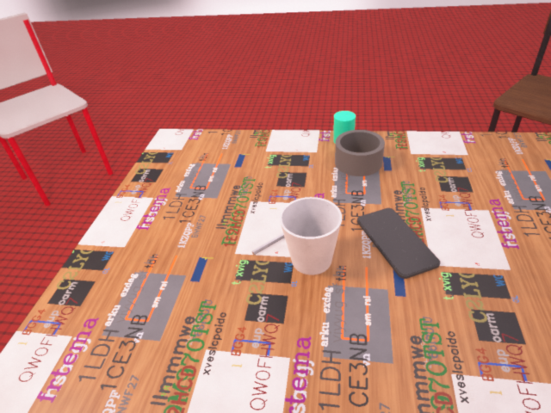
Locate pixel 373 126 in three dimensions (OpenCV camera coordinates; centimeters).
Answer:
(63.4, -52.2, 265.6)

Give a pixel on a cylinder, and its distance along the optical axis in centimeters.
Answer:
(343, 123), 83.7 centimeters

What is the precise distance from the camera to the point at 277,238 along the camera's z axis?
664mm

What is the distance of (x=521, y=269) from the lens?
58.8 cm

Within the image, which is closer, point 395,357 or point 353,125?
point 395,357

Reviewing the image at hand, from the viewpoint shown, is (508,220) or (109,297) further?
(508,220)

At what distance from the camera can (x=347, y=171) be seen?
2.588 feet

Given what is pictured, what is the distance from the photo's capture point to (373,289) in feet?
1.906

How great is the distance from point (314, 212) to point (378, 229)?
11.9 centimetres

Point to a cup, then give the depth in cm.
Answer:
(311, 224), 63.1 cm

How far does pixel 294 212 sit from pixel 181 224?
0.730 ft

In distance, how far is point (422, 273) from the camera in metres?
0.594

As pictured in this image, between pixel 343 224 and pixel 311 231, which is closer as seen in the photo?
pixel 311 231

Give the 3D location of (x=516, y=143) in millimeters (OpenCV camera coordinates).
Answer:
(489, -129, 832)

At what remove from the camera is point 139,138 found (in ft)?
9.040

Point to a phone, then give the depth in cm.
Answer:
[398, 243], 63.3 cm

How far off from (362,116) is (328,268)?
7.591ft

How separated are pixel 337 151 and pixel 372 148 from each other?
86 millimetres

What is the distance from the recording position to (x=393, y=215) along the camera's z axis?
68.3cm

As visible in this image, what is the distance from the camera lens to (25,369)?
526mm
